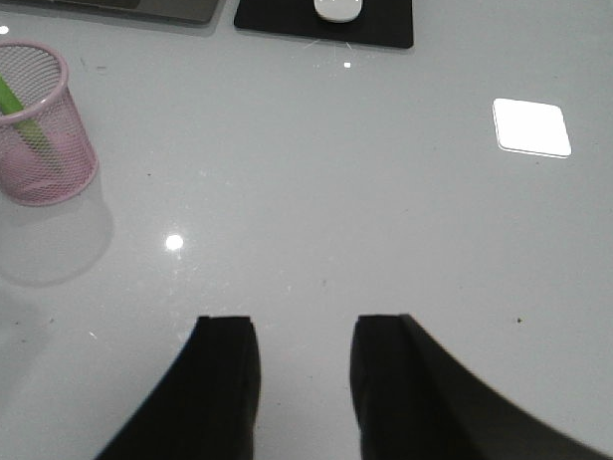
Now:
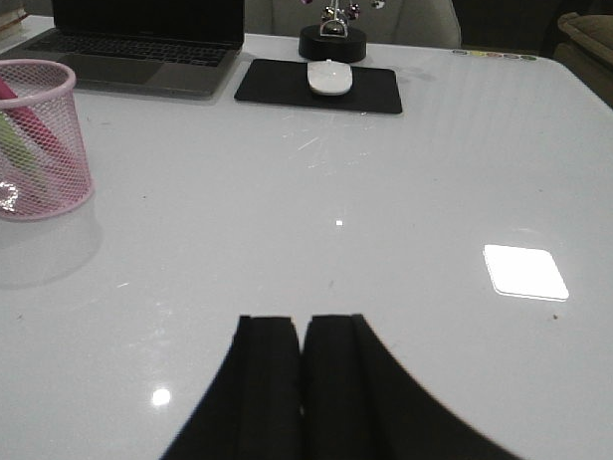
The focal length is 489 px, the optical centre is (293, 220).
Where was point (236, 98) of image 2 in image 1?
[235, 25]
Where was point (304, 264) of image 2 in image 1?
[300, 258]
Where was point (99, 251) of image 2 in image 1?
[112, 243]
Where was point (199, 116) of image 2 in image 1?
[197, 55]
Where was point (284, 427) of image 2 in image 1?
on the gripper
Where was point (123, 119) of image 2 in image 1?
[119, 61]
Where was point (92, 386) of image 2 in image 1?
[120, 390]
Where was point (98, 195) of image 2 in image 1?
[103, 171]
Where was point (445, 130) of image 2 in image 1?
[455, 75]
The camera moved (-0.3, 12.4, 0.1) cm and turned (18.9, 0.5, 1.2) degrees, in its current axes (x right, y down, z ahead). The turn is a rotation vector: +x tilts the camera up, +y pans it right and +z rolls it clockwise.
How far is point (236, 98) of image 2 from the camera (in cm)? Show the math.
Same point in image 1: (235, 25)
Lens distortion: small
Without the rotation = (235, 25) rotated by (-18.9, -0.5, -1.2) degrees = (233, 197)
Shift in y = 197 - 98 = 99 px
Pixels from centre = 197 - 220 = -23 px
Depth = (focal length × move down - pixels from centre × move ahead) / shift = (489 × 12.4 - (-23) × 0.1) / 99 = (6063.6 - (-2.3)) / 99 = 6065.9 / 99 = 61.3 cm
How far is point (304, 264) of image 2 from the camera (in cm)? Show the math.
Same point in image 1: (300, 258)
Lens distortion: small
Without the rotation = (300, 258) rotated by (-18.9, -0.5, -1.2) degrees = (299, 431)
Shift in y = 431 - 264 = 167 px
Pixels from centre = 431 - 220 = 211 px
Depth = (focal length × move down - pixels from centre × move ahead) / shift = (489 × 12.4 - 211 × 0.1) / 167 = (6063.6 - 21.1) / 167 = 6042.5 / 167 = 36.2 cm
